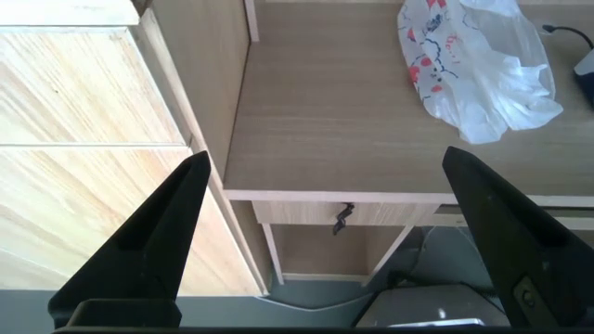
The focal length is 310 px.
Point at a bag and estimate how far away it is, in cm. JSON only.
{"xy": [477, 61], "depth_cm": 38.5}
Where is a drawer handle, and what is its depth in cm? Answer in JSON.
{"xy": [341, 224], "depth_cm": 45.2}
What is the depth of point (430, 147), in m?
0.44
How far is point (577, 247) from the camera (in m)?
0.08
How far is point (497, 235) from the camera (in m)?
0.09
